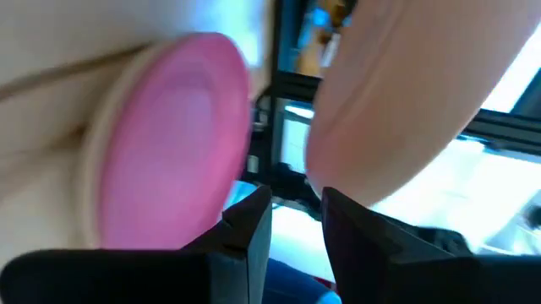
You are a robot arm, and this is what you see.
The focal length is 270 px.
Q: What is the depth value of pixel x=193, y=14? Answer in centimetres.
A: 21 centimetres.
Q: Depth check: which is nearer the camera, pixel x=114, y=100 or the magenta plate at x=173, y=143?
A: Pixel x=114, y=100.
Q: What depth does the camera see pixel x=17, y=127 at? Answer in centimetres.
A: 11 centimetres.
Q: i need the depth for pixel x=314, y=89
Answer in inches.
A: 18 inches.
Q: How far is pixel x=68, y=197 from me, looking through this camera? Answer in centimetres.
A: 14 centimetres.
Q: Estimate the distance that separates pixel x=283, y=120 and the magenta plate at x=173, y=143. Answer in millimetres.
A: 308 millimetres.
